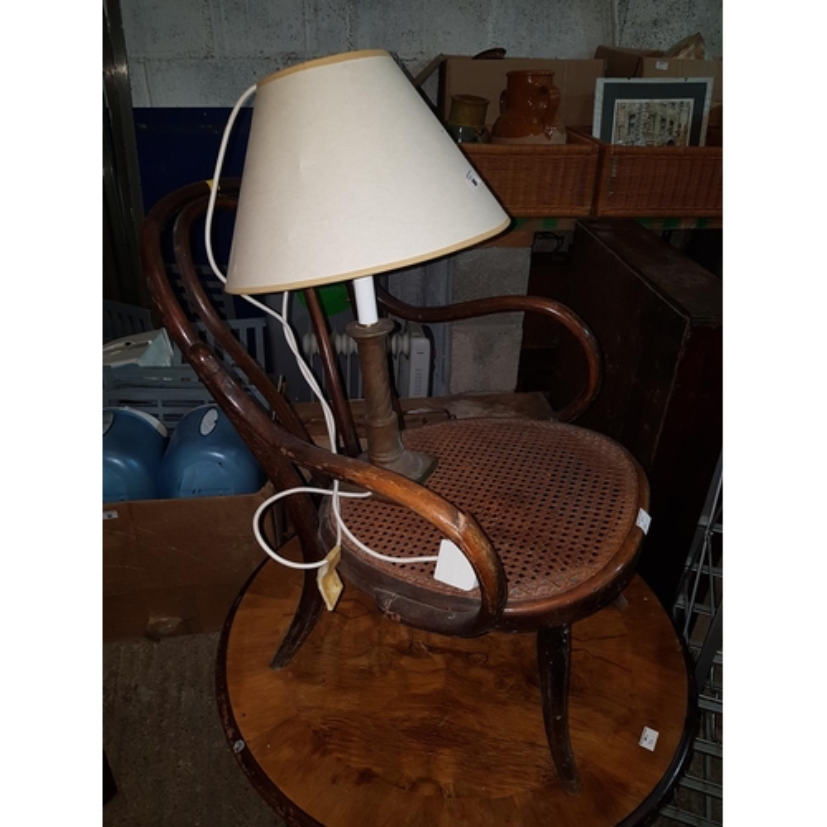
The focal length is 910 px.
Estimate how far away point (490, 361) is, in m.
2.08
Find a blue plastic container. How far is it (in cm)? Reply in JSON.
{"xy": [207, 458], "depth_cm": 163.9}
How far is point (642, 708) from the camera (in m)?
1.27
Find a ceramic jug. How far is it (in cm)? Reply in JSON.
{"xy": [528, 106], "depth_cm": 170.7}
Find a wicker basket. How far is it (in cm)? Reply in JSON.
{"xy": [657, 181], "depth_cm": 175.4}
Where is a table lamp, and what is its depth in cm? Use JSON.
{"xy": [353, 204], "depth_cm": 100.8}
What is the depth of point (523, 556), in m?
1.17
